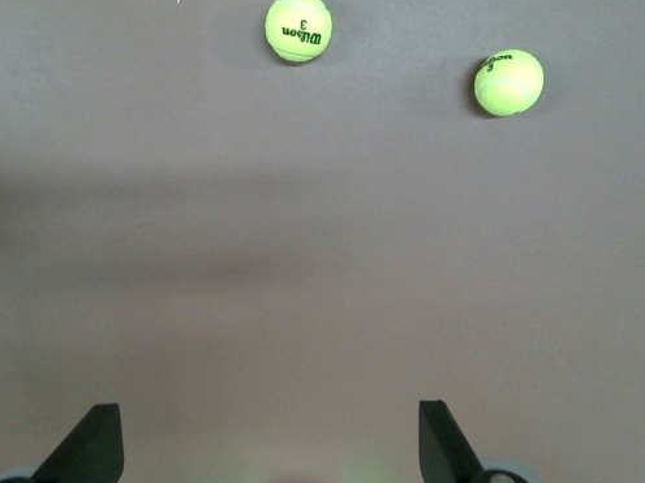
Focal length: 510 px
Give the 3D distance separating the surface at 375,419 and the surface at 197,457. I need it in centimetres. Tell me briefly. Answer: It's about 25.3 centimetres.
If you measured straight from the surface at 605,470 to the surface at 508,344 with a ruler, what would you get, in centimetres? Tell me briefly. Answer: Straight line: 24.3 centimetres.
What is the depth value of the surface at 375,419, in centimetres? Tell me briefly. Answer: Close to 68.3 centimetres.
If I'm looking through this camera, how far away is the surface at 605,470, in centimetres? Tell me briefly. Answer: Somewhere near 70.8 centimetres.
